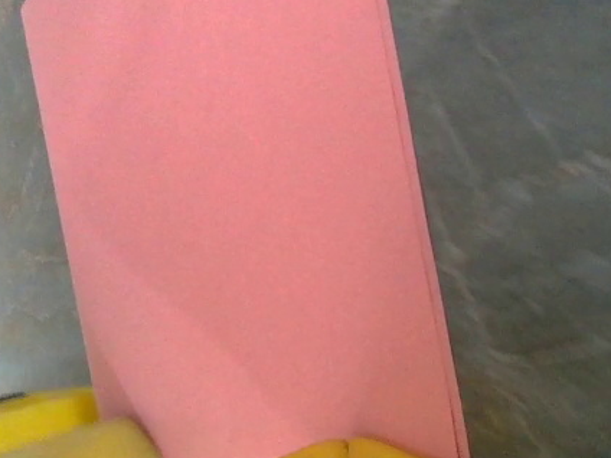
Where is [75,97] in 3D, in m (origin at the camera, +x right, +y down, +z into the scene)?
(-0.053, -0.030, 0.136)

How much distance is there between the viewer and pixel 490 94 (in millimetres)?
65

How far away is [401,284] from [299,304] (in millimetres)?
21

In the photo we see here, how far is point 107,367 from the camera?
146 mm

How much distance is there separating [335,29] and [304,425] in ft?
0.208

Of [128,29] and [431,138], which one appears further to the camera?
[128,29]

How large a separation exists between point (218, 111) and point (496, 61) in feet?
0.171

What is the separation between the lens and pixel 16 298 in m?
0.246

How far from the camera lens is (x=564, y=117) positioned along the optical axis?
5.9 cm

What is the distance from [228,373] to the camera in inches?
4.29

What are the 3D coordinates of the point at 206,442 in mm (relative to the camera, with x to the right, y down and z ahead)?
(-21, 45, 119)

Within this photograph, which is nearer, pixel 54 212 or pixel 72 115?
pixel 72 115

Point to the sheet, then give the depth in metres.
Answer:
(247,203), 0.098 metres

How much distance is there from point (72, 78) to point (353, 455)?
106mm

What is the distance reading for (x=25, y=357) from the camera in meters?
0.253

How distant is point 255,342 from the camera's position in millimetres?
101

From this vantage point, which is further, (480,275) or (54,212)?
(54,212)

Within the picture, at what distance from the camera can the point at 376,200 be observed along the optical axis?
79 millimetres
